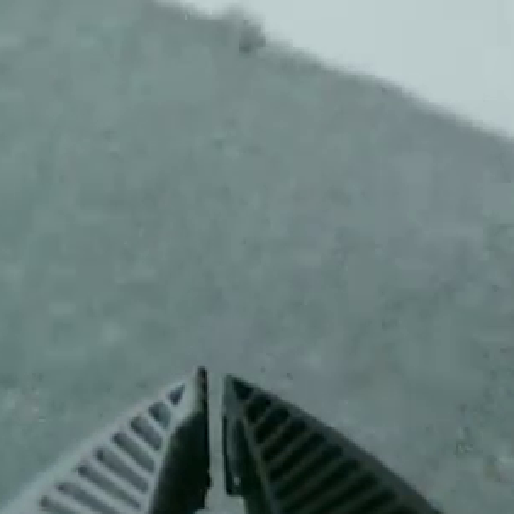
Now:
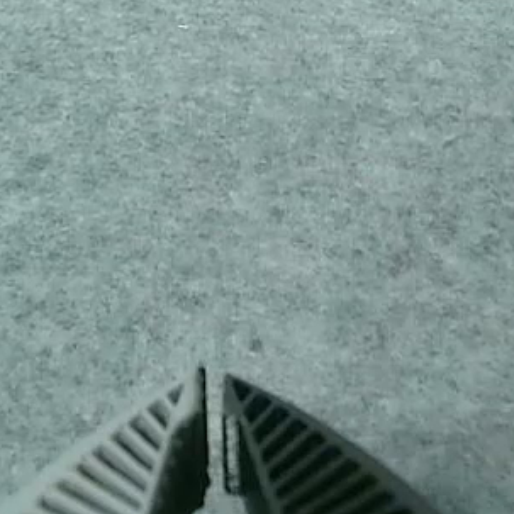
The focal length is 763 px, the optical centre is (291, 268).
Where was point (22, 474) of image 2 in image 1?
out of view
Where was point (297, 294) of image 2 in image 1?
hidden
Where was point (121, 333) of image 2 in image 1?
hidden
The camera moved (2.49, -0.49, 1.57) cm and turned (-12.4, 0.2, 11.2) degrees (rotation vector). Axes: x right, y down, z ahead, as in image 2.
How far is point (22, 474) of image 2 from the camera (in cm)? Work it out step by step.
Same point in image 1: out of view, so can't triangulate
Estimated depth ≈ 19.1 cm
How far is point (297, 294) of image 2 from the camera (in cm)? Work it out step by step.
Same point in image 1: hidden, so can't triangulate
Estimated depth ≈ 23.6 cm
